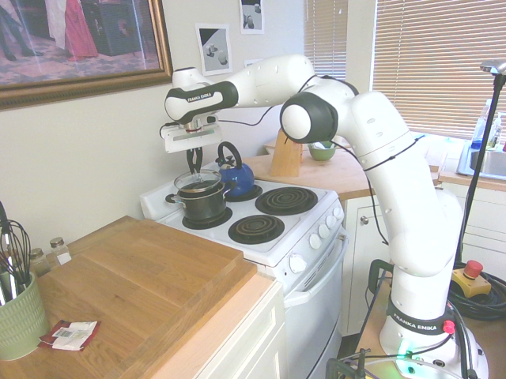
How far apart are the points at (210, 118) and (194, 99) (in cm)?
22.3
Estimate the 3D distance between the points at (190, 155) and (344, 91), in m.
0.584
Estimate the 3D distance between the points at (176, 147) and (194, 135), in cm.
6.9
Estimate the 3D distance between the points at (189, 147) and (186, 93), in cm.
26.3
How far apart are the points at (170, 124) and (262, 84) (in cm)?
41.0
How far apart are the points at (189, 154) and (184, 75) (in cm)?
26.3
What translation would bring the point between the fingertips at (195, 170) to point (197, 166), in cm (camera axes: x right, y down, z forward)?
0.8, -1.3, -1.6
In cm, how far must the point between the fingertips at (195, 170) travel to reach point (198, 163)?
3.6
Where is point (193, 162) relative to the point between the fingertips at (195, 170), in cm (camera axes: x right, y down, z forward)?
-0.2, -2.8, -3.2
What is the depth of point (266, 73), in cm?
69.5
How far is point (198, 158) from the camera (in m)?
1.096
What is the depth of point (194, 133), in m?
1.041
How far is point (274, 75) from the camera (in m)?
0.682
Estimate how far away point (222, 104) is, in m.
0.767
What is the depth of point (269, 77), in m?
0.692
